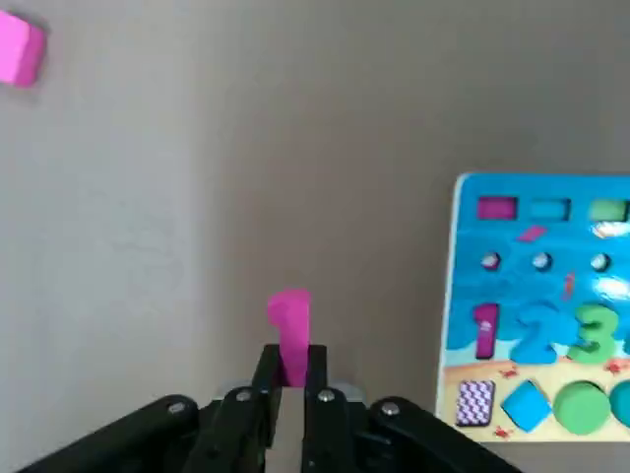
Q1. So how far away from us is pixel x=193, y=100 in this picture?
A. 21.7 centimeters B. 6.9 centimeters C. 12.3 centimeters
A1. A. 21.7 centimeters

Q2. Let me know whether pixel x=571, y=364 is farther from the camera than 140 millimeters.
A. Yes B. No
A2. A. Yes

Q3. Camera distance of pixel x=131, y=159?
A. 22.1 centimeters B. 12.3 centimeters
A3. A. 22.1 centimeters

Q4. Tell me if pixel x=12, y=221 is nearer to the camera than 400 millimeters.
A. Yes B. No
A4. A. Yes

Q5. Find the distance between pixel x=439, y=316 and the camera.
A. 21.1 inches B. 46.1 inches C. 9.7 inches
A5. C. 9.7 inches

